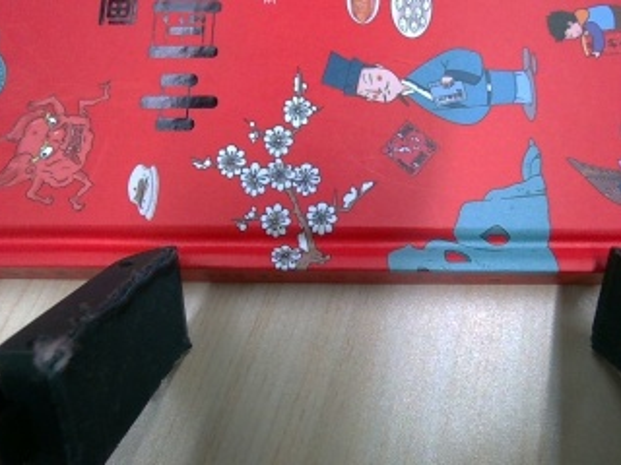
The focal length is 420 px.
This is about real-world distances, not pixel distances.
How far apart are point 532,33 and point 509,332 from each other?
0.07 meters

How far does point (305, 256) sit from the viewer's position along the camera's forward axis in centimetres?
8.3

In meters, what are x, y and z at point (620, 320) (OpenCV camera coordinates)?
(0.056, 0.016, 0.071)

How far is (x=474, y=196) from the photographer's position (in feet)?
0.27

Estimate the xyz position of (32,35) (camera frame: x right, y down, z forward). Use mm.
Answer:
(-63, -45, 101)

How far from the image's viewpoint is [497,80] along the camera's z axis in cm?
8.8

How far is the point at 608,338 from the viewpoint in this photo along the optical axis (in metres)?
0.07

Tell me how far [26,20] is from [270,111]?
62mm

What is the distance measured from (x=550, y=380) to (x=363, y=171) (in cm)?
6.0

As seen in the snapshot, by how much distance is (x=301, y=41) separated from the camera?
9.4 centimetres

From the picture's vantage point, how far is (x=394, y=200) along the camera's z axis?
84 mm

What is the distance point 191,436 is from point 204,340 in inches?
0.77

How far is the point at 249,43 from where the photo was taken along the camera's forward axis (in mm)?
95

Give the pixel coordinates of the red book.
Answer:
(348,124)

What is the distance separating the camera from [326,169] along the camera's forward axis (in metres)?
0.09
